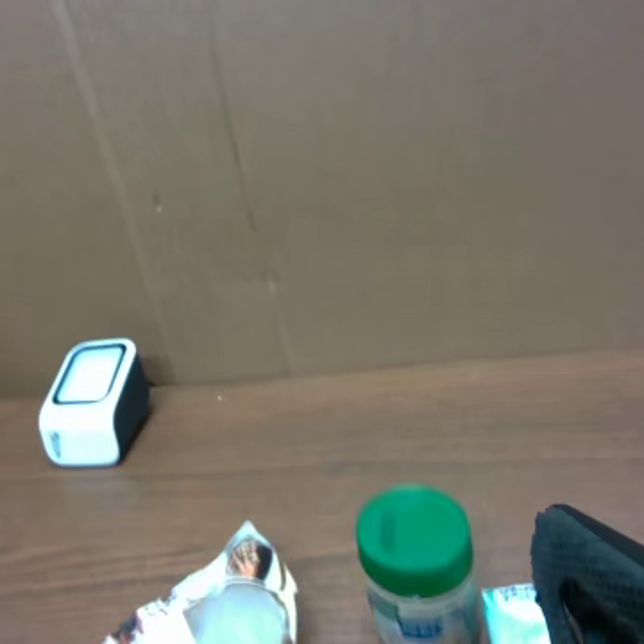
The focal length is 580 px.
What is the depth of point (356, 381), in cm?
64.0
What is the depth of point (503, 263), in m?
0.578
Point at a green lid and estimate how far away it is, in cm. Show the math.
Location: (414, 535)
Endpoints: (406, 485), (422, 597)
Apparent size = √((422 − 406)² + (597 − 485)²) = 113 px
True size ≈ 6.5 cm
Distance from the camera = focal length × true size ÷ apparent size = 580 × 6.5 ÷ 113 = 33.4 cm
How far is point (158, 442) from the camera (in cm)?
62.3
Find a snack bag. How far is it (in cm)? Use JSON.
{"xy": [231, 605], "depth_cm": 36.1}
